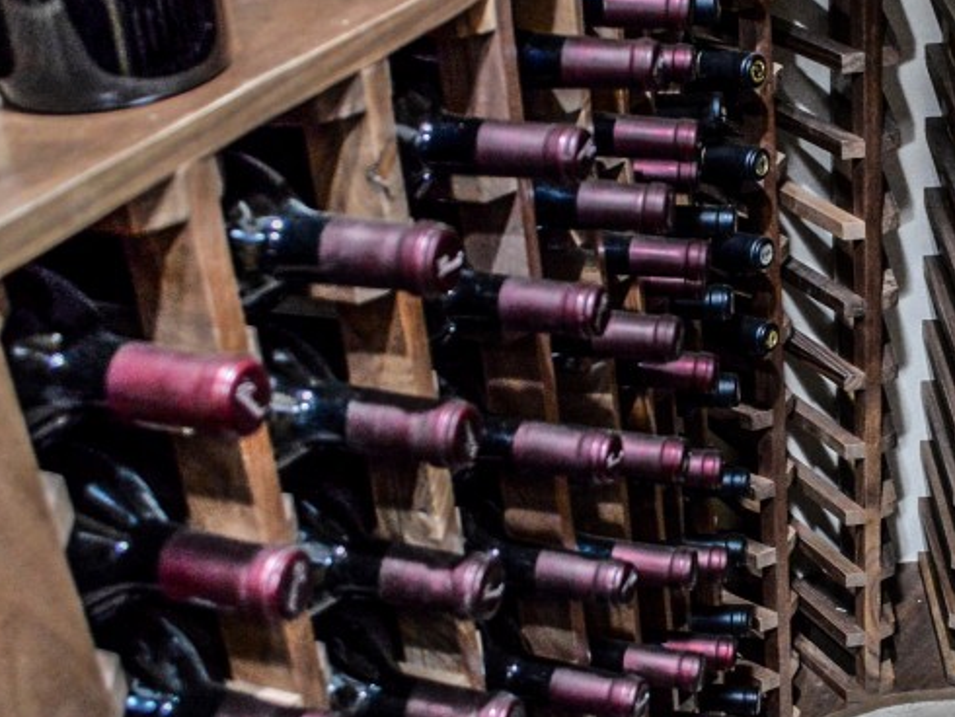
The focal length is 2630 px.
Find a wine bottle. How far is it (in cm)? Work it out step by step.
Position in the image: (117, 369)
Endpoints: (2, 332), (264, 415)
Apparent size = √((264 - 2)² + (415 - 332)²) = 275 px
Physical size ≈ 10.2 cm
Distance from the camera = focal length · physical size / apparent size = 2630 · 10.2 / 275 = 97.5 cm
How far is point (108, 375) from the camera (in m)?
0.955
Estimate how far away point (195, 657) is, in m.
1.070
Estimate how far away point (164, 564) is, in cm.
99.8
